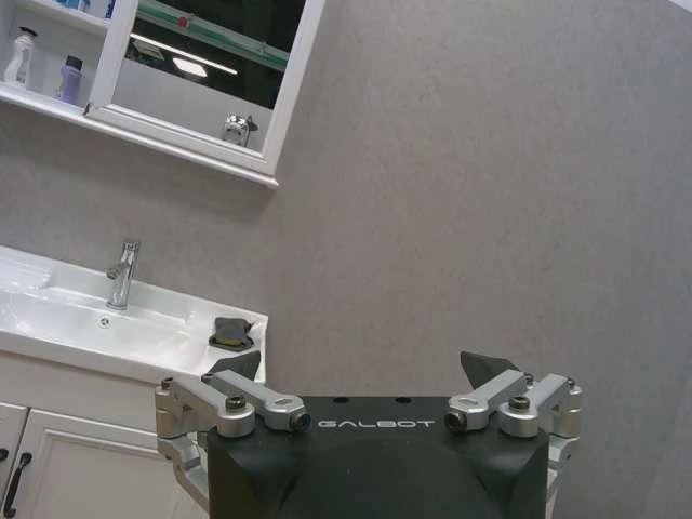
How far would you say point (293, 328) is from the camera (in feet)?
3.639

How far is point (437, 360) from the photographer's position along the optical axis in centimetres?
118.3

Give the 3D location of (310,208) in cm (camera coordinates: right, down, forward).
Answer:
(-7.2, -13.4, 108.0)

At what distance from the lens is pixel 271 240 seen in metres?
1.075

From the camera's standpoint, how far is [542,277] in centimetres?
120.9

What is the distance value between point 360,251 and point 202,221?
0.405 metres

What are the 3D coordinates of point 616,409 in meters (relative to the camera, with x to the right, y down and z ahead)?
(0.860, 0.461, 1.296)

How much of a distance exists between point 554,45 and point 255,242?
3.175 feet

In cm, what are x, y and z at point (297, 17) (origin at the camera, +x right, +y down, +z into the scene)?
(-9.5, -56.2, 97.5)

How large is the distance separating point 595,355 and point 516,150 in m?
0.664

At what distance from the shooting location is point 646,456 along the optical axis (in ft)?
4.357

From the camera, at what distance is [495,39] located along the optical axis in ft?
3.667

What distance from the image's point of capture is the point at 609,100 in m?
1.190

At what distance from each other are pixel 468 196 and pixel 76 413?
0.994 meters

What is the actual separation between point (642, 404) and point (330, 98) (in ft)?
4.322

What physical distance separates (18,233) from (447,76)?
1.125 m

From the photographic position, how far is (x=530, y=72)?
3.751 feet

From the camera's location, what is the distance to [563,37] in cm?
114.9
